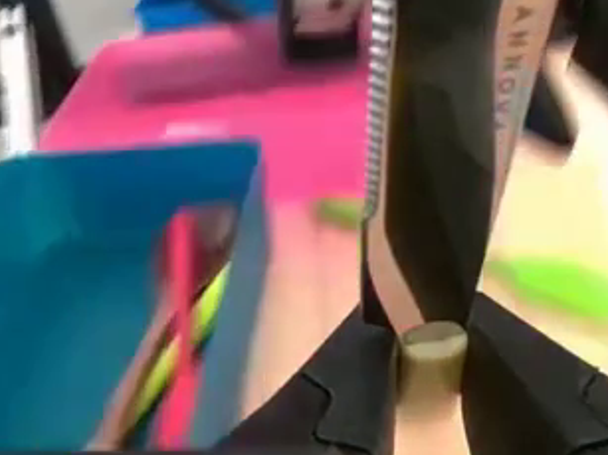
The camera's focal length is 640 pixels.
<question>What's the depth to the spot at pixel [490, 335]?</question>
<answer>Roughly 3.4 in from the viewpoint.</answer>
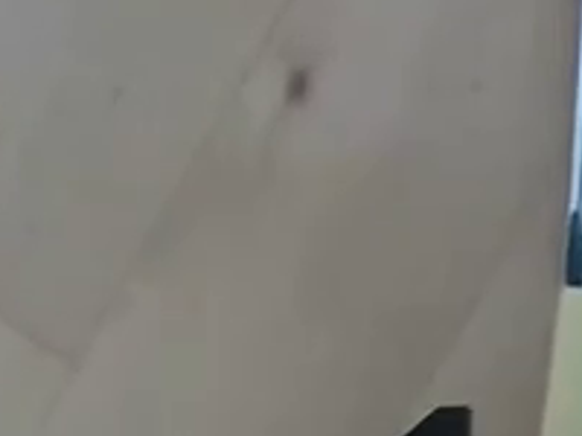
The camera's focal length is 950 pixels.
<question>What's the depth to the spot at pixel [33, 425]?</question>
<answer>Roughly 5.9 in from the viewpoint.</answer>
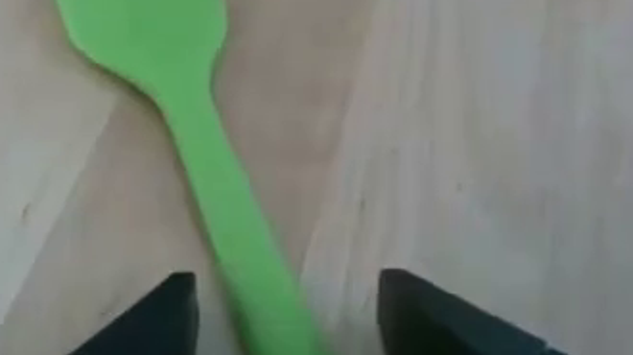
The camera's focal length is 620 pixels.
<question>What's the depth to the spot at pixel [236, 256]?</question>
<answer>Roughly 4.6 in from the viewpoint.</answer>
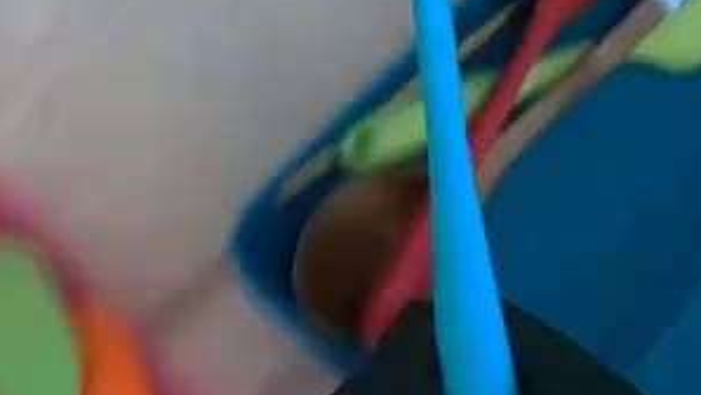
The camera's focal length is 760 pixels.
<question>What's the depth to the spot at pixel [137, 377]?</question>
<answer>Roughly 10.3 in from the viewpoint.</answer>
